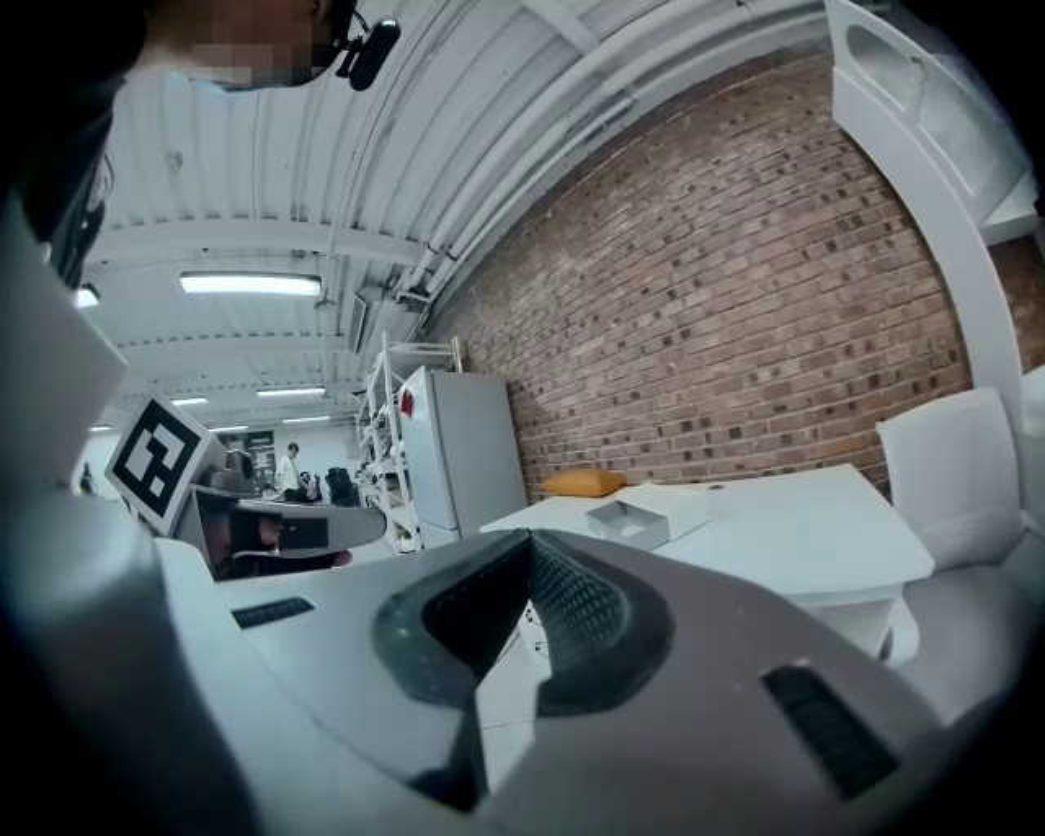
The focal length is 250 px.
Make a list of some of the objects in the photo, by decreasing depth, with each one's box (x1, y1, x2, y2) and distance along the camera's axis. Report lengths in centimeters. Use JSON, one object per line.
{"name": "white metal shelf", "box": [356, 331, 462, 550], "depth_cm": 227.3}
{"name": "white refrigerator", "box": [400, 367, 527, 549], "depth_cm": 126.7}
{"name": "gray open box", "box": [586, 501, 669, 550], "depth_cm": 70.7}

